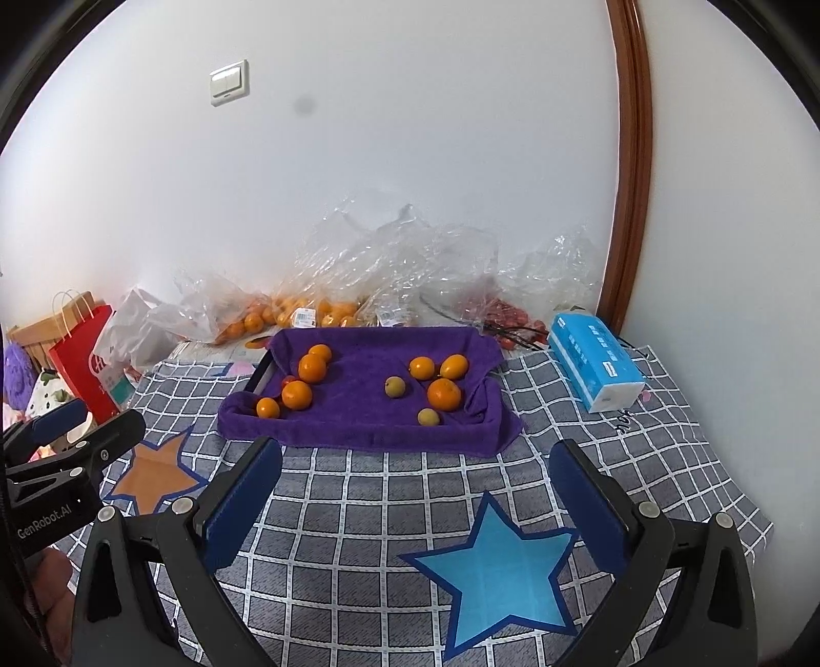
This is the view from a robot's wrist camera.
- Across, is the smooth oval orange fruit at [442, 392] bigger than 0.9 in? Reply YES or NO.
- YES
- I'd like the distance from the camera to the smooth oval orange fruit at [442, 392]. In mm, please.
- approx. 381 mm
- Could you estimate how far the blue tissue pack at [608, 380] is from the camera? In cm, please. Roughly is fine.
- approx. 34 cm
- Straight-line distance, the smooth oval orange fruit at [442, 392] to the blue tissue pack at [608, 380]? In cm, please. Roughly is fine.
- approx. 21 cm
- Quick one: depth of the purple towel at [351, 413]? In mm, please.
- approx. 393 mm
